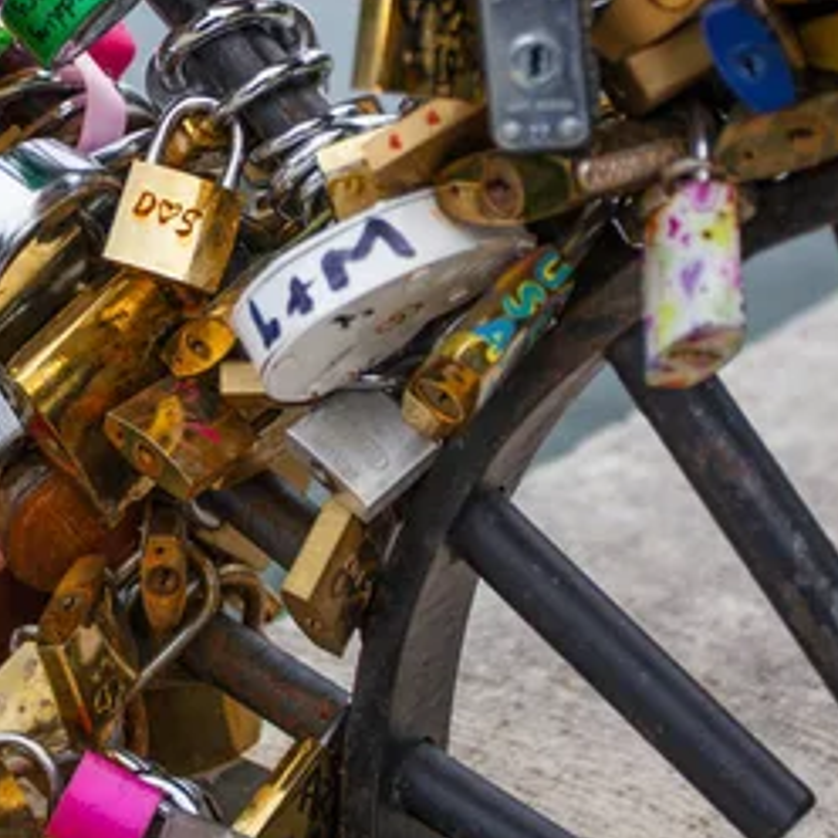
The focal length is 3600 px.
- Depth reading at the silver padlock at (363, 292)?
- 0.852 meters.
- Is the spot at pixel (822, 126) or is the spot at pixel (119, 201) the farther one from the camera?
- The spot at pixel (119, 201).
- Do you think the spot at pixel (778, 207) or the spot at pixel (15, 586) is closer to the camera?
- The spot at pixel (778, 207).
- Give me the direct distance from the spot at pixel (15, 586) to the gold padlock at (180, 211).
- 0.174 meters.
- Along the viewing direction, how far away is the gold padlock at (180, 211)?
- 0.924 meters.
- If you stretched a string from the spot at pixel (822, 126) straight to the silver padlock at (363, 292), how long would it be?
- 0.115 meters.
